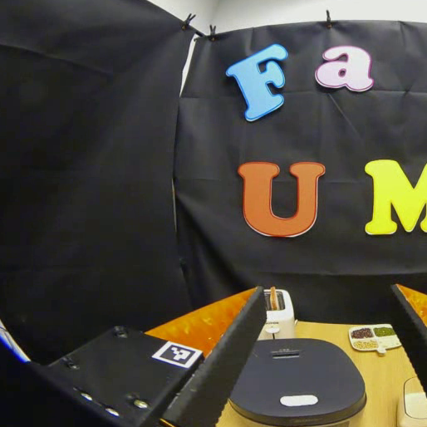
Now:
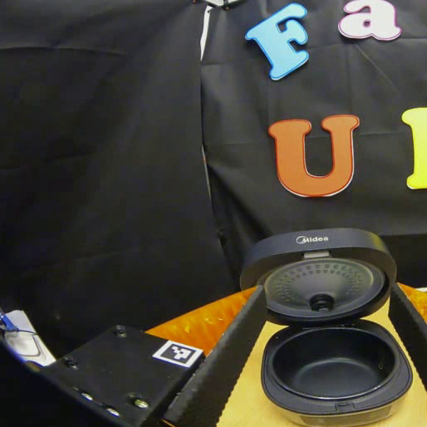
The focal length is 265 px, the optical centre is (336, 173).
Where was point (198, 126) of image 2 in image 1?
[171, 157]
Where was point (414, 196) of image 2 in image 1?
[371, 240]
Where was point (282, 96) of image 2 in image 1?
[254, 138]
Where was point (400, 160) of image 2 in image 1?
[360, 208]
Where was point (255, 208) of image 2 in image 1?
[217, 242]
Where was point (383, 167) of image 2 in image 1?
[344, 213]
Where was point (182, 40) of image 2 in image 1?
[166, 67]
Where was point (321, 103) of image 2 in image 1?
[291, 148]
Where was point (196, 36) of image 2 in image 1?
[180, 65]
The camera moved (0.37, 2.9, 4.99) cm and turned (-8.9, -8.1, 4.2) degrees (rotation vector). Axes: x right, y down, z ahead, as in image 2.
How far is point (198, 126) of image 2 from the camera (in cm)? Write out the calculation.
In image 1: (171, 157)
Lens distortion: too large to triangulate
Depth by eye ≈ 86.5 cm
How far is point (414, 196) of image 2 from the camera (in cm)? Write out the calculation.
In image 1: (371, 240)
Lens distortion: too large to triangulate
Depth by eye ≈ 82.5 cm
